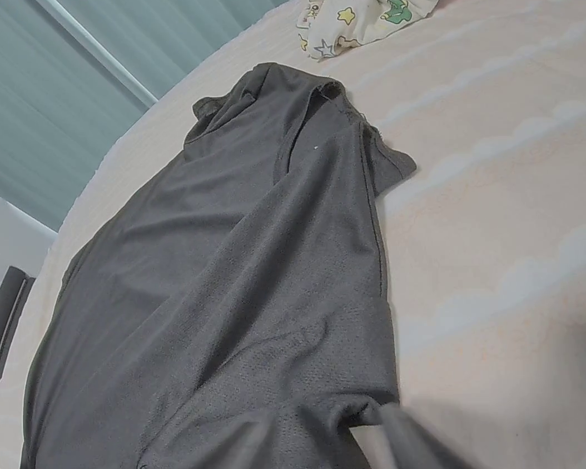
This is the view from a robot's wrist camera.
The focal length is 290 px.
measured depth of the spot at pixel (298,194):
177 mm
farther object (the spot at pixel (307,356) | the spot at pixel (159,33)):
the spot at pixel (159,33)
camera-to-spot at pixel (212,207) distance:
261 mm
